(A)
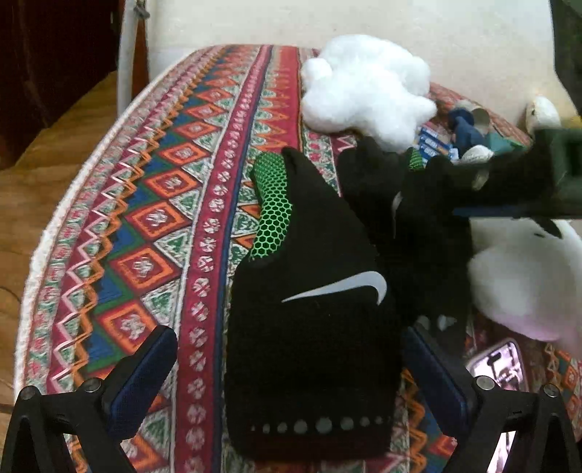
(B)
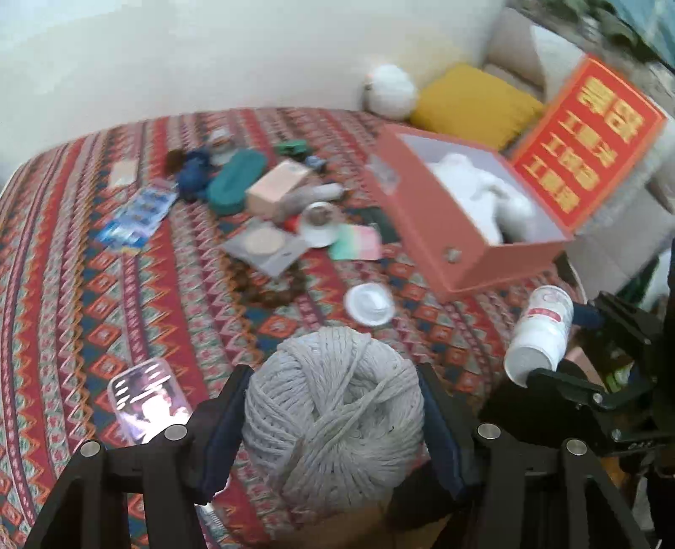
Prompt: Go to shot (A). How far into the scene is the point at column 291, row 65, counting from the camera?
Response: Around 0.307 metres.

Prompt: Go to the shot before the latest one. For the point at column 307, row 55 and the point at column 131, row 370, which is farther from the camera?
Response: The point at column 307, row 55.

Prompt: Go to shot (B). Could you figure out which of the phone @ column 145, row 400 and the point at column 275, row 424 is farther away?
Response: The phone @ column 145, row 400.

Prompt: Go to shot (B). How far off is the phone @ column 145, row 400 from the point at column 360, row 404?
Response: Around 0.240 metres.

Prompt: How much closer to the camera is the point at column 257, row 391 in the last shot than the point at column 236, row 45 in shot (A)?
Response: 0.273 metres.

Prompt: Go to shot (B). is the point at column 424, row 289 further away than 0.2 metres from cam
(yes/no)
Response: Yes.

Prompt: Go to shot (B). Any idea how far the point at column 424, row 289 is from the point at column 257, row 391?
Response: Around 0.329 metres.

